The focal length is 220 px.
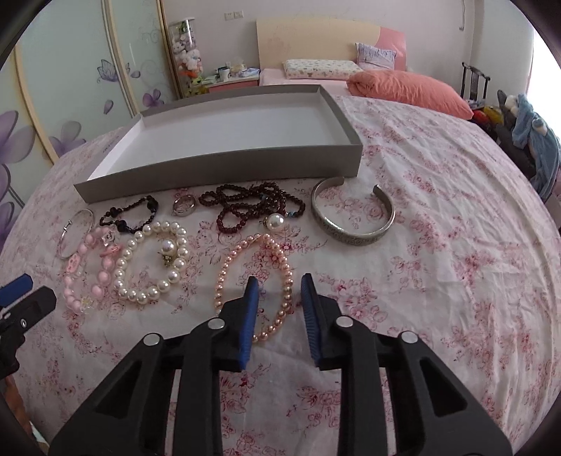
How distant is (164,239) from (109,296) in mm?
68

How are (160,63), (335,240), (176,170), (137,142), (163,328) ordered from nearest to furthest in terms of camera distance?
(163,328) → (335,240) → (176,170) → (137,142) → (160,63)

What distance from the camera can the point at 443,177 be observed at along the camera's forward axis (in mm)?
187

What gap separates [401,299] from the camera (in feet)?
0.379

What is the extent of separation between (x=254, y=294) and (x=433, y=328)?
0.373ft

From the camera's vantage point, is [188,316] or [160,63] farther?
[160,63]

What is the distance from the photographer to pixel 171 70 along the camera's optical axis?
1510 millimetres

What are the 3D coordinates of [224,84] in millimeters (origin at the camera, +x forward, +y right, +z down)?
(1508, -476, -1222)

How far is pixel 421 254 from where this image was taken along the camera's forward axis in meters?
0.133

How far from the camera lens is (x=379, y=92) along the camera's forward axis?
2.669 ft

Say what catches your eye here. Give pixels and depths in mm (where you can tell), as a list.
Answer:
- white pearl bracelet (154, 266)
- pink floral sheet (438, 245): 134 mm
- wooden headboard (311, 38)
- pink pearl bracelet (224, 266)
- open grey tray (224, 168): 174 mm
- orange pillow (410, 89): 784 mm

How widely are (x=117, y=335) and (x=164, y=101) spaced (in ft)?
6.925

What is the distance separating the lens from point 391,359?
61 millimetres

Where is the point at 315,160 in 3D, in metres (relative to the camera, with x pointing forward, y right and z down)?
(0.171, 0.029, -0.055)

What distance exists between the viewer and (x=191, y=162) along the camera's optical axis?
16.6 cm

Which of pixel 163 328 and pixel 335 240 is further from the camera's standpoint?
pixel 335 240

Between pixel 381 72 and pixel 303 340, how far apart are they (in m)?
1.384

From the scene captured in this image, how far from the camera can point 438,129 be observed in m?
0.265
